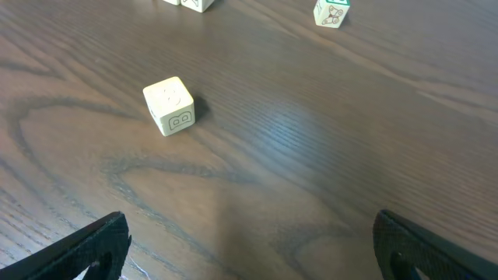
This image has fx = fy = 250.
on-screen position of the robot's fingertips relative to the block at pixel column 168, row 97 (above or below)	below
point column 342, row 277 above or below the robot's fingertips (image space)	below
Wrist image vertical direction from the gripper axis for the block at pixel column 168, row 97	up
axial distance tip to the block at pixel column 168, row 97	0.114 meters
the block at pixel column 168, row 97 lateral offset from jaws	0.060 meters left
